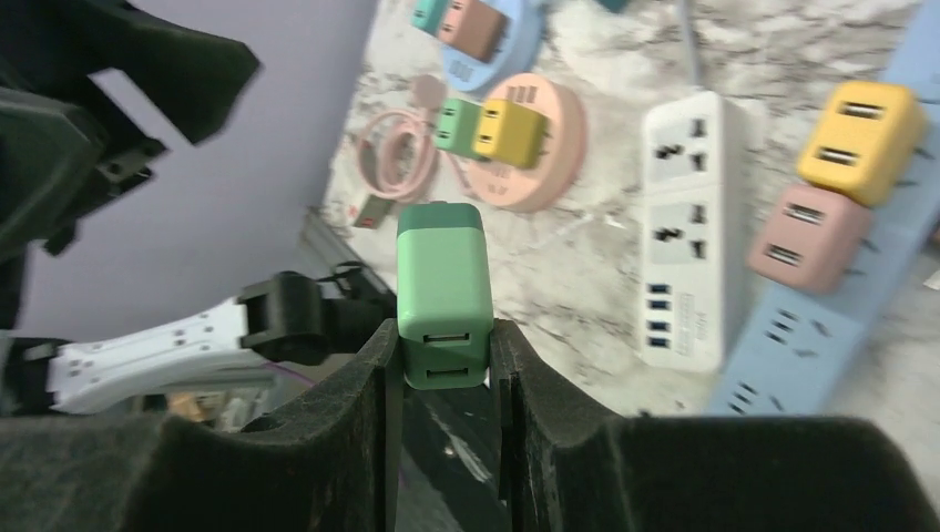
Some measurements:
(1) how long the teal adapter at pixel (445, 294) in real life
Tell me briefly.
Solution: About 5.6 cm.
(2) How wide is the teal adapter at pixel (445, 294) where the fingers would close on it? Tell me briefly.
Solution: My estimate is 2.5 cm.
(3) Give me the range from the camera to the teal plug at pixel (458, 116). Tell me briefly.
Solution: About 36.8 cm.
